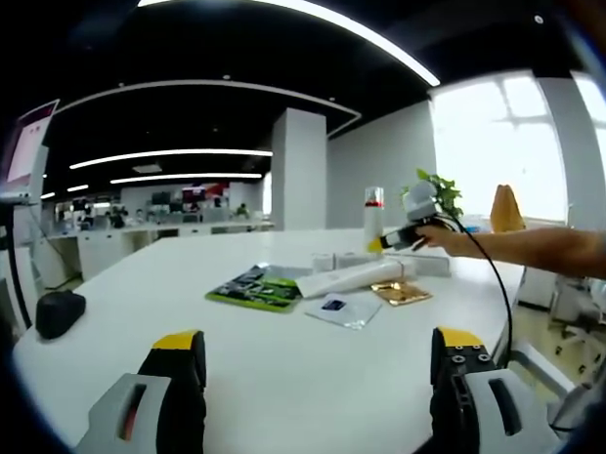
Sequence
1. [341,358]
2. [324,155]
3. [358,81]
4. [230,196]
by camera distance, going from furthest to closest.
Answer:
[230,196]
[324,155]
[358,81]
[341,358]

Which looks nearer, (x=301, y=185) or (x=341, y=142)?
(x=301, y=185)

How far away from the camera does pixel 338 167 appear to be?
409.1cm

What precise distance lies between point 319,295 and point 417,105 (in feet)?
10.55

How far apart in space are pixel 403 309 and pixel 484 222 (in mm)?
1178

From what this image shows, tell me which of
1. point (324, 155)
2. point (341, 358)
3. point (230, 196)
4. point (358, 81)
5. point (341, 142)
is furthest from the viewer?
point (230, 196)

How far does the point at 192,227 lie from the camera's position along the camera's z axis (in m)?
2.20

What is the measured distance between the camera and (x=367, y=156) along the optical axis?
3.36m

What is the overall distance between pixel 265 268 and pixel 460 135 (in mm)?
2775

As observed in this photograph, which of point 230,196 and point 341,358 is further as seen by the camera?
point 230,196

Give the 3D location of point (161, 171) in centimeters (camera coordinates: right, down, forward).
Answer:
(-380.5, -153.8, 448.9)

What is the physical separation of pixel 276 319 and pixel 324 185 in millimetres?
3190

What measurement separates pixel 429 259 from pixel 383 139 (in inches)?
127.30

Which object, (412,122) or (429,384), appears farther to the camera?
(412,122)

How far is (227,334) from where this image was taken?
15.6 cm

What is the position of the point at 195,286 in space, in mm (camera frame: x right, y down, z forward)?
(-161, 86, 270)

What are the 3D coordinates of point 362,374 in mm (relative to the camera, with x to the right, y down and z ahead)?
(38, 97, 107)

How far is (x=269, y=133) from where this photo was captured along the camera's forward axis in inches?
157.51

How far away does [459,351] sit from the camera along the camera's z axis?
60 mm

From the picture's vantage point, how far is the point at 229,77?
2.05m

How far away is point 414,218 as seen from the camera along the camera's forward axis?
0.37 m

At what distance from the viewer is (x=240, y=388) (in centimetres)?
9.4

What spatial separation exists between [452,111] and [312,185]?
2371mm
